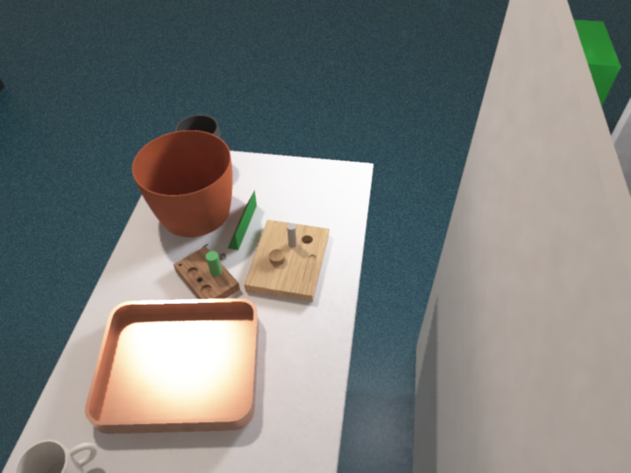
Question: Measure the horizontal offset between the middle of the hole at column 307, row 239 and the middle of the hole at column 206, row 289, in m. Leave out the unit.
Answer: 0.226

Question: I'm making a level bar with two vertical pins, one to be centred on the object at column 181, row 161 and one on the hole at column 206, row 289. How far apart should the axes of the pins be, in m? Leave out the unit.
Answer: 0.231

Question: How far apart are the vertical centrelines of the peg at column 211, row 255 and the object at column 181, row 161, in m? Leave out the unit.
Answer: 0.196

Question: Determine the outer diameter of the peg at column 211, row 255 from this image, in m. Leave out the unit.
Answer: 0.023

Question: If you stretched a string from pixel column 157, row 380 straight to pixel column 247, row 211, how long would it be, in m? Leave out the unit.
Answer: 0.385

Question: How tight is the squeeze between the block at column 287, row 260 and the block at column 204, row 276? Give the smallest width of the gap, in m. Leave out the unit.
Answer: 0.011

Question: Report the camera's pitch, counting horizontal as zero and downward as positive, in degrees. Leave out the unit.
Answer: 50

